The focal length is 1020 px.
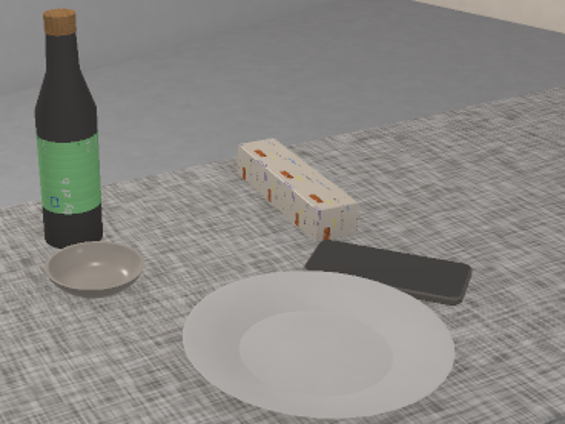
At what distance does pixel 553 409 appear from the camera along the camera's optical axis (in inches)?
31.78

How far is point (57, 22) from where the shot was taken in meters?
0.92

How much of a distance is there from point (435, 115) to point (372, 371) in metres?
0.60

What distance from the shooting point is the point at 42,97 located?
948 millimetres

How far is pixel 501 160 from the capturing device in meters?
1.24

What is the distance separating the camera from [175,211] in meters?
1.09

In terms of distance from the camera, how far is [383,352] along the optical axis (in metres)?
0.86

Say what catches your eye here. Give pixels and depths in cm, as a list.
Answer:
- plate [318,344]: 86.3 cm
- phone [395,271]: 97.3 cm
- bowl [94,269]: 96.1 cm

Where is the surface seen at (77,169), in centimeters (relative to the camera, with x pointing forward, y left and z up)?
(96.8, 19.5, 4.1)

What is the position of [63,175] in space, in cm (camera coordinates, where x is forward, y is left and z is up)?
(96.7, 20.9, 3.5)

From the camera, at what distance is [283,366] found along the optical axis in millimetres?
832

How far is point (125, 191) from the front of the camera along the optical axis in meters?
1.13
